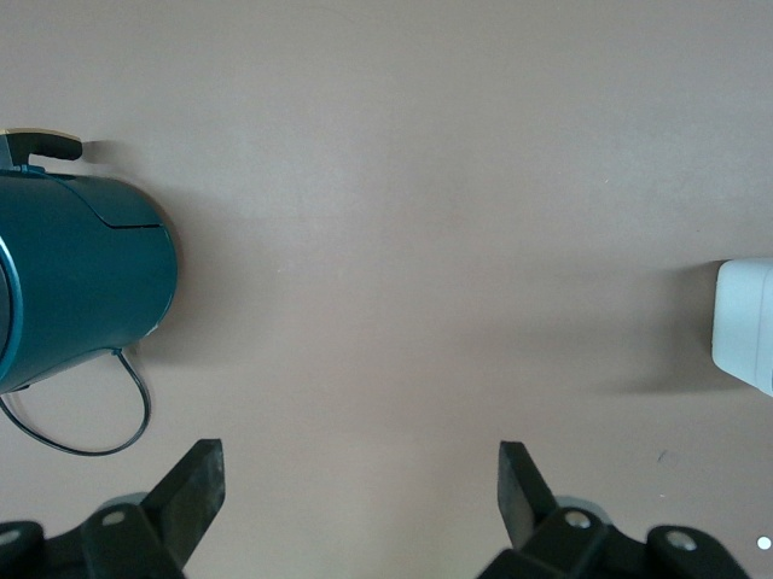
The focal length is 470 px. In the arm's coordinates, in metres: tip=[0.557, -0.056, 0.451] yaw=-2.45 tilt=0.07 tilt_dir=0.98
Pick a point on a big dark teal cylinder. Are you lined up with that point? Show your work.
Big dark teal cylinder: pixel (87, 250)
Where the gripper would land: (406, 304)
Offset right in the picture ≈ -0.320 m
Offset up in the picture ≈ 0.079 m
Picture right, in the arm's axes = (cos(yaw), sin(yaw)) = (cos(-2.45), sin(-2.45)) = (-0.770, -0.638)
Picture up, in the arm's axes = (-sin(yaw), cos(yaw)) = (0.638, -0.770)
Move = offset right * picture right + offset up * picture up = -0.320 * (-0.770, -0.638) + 0.079 * (0.638, -0.770) = (0.297, 0.143) m
New position = tip + move = (0.557, -0.056) + (0.297, 0.143) = (0.854, 0.087) m
Length of the move = sqrt(0.297^2 + 0.143^2) = 0.330 m
Lined up (within 0.02 m)? 0.330 >= 0.02, so no
